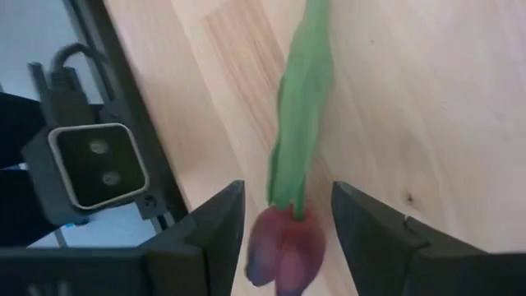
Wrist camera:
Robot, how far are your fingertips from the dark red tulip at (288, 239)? My estimate: 21 mm.
